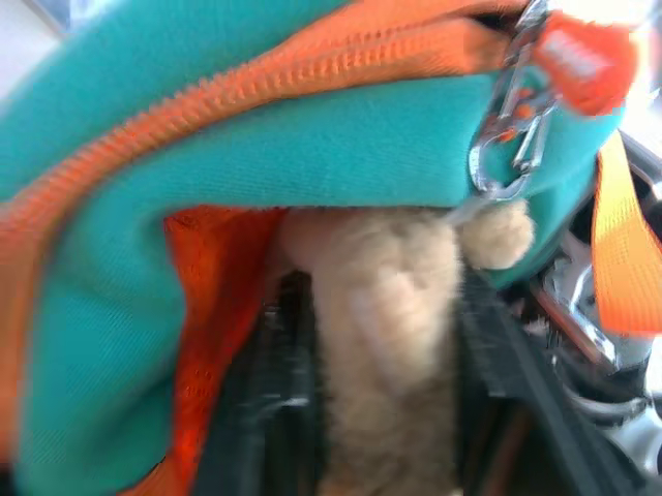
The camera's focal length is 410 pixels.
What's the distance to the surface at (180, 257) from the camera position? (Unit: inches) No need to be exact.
3
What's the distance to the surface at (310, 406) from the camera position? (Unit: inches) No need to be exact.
2
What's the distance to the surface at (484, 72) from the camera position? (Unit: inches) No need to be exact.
3
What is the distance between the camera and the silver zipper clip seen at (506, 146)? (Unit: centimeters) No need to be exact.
7
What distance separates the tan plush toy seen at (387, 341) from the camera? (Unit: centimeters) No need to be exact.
6
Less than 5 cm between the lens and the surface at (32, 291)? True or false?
False.
